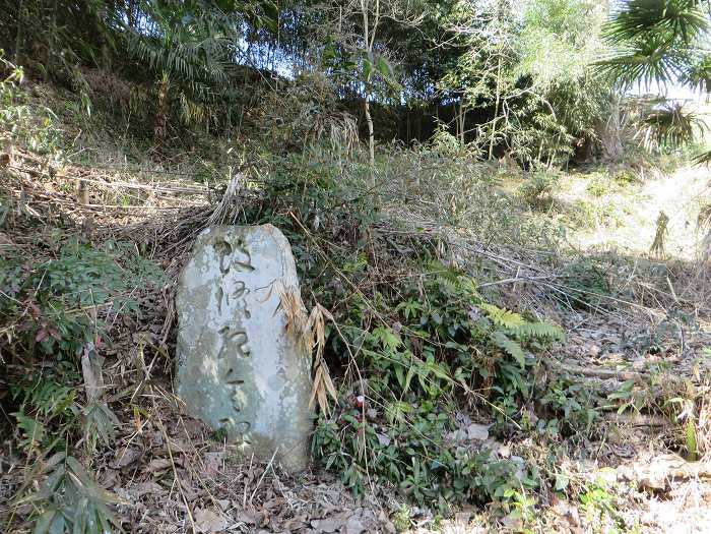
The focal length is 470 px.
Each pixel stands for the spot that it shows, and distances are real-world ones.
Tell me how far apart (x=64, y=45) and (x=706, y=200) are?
896cm

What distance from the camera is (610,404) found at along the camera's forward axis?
2.80 metres

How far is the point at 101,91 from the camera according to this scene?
7.12 m

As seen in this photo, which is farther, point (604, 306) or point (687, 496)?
point (604, 306)

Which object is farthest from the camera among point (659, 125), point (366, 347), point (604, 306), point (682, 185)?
point (682, 185)

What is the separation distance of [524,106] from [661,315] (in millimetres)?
6874

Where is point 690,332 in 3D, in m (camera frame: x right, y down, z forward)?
(2.47, 0.48, 3.46)

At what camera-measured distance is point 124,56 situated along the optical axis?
7.37 meters

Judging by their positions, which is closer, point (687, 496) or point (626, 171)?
point (687, 496)

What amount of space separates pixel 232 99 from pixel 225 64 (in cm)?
60

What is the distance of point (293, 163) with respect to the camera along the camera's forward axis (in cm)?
307

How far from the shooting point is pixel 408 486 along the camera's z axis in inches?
90.0

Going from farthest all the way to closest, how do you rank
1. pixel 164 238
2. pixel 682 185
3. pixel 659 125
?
pixel 682 185
pixel 659 125
pixel 164 238

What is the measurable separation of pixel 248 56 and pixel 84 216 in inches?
229

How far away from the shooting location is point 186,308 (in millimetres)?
2396

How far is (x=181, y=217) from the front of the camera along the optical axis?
3432mm

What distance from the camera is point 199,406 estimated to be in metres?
2.31

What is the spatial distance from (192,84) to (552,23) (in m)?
7.08

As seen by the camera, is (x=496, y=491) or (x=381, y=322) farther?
(x=381, y=322)

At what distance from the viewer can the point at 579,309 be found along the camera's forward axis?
13.3 feet

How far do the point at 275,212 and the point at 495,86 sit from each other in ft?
26.7

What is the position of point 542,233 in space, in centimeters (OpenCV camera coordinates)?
(201, -36, 504)

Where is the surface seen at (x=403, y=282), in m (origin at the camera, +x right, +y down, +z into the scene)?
(0.32, 0.10, 3.13)
